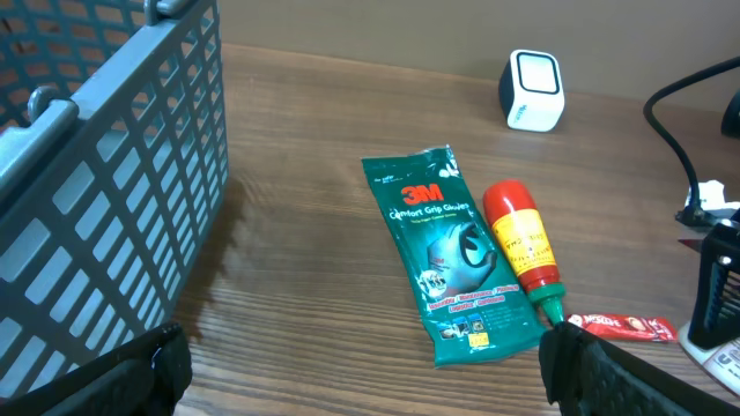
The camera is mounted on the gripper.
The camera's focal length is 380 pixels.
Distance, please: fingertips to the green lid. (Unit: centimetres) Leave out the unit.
37.5
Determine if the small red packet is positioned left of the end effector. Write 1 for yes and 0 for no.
0
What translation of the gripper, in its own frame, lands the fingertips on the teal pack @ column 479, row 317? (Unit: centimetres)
right 11.3, down 20.4, forward 23.4
